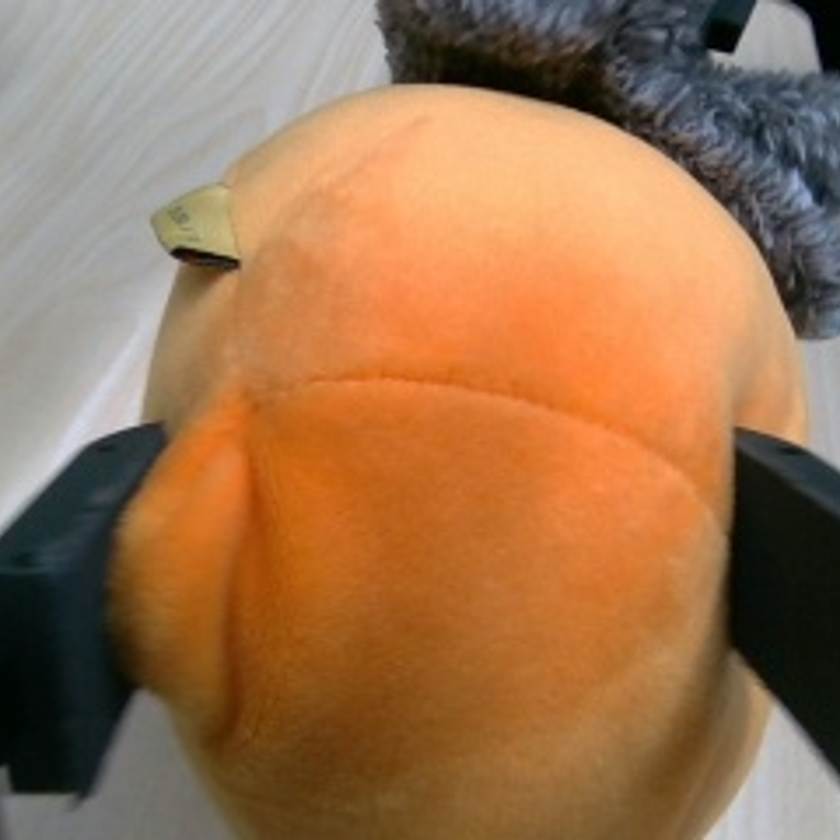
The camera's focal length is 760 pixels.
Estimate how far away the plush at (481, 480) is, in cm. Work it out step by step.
Actual span ≈ 6.1 cm
Edges: (169, 438), (724, 513)
Span in pixels = √((724 − 169)² + (513 − 438)²) = 560 px
Depth = focal length × actual span / span in pixels = 760 × 6.1 / 560 = 8.3 cm
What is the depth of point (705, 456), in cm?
8.1
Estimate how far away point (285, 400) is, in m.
0.08
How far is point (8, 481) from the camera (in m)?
0.19
